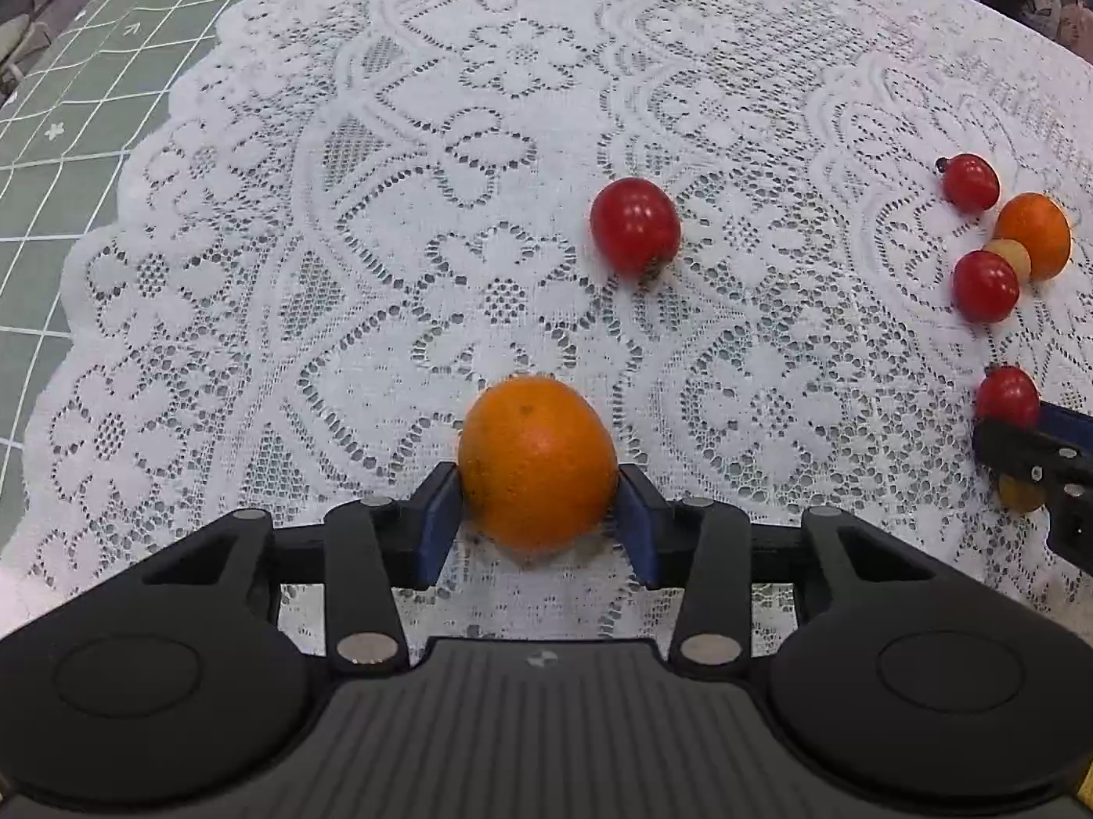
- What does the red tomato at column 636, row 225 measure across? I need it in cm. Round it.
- Looks like 3 centimetres.
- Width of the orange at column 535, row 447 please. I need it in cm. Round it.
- That'd be about 4 centimetres.
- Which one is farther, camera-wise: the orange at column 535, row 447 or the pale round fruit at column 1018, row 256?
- It would be the pale round fruit.
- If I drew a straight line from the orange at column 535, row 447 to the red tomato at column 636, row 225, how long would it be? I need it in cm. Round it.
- About 9 centimetres, straight-line.
